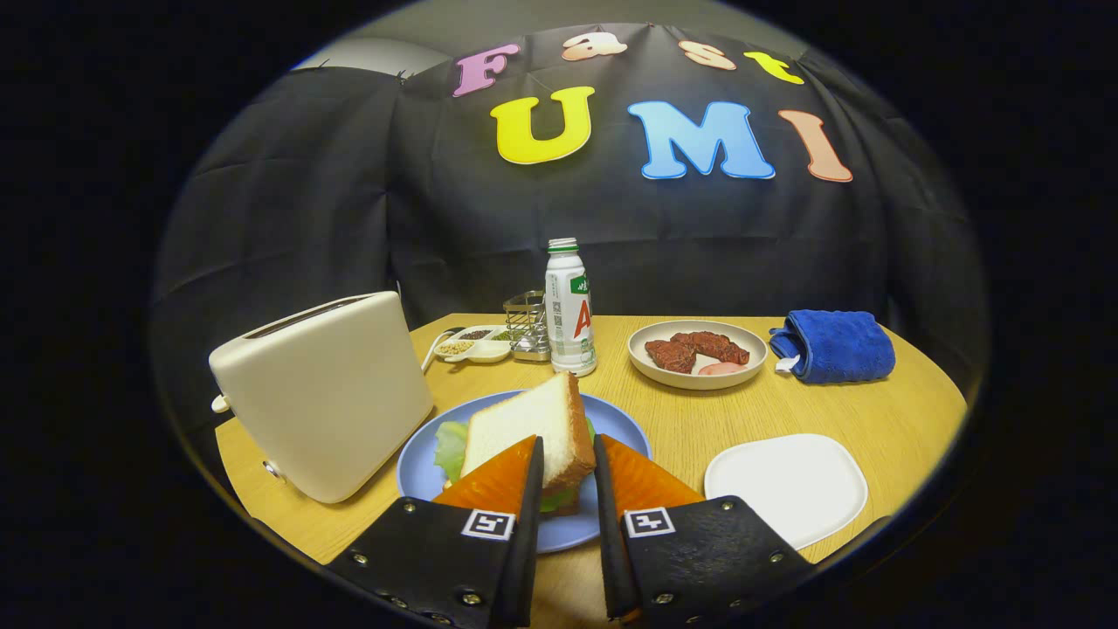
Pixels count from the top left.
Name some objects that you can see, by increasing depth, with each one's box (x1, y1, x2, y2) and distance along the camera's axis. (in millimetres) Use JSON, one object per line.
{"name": "blue plate", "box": [397, 391, 652, 553], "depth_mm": 161}
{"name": "beige bowl", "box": [628, 320, 769, 391], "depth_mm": 336}
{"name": "white bottle", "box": [544, 238, 597, 377], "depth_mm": 345}
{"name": "metal wire rack", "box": [503, 290, 550, 362], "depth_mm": 437}
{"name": "white divided dish", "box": [434, 323, 511, 363], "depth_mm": 458}
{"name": "colorful foam letter", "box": [628, 101, 775, 179], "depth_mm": 534}
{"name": "colorful foam letter", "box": [491, 86, 595, 164], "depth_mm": 614}

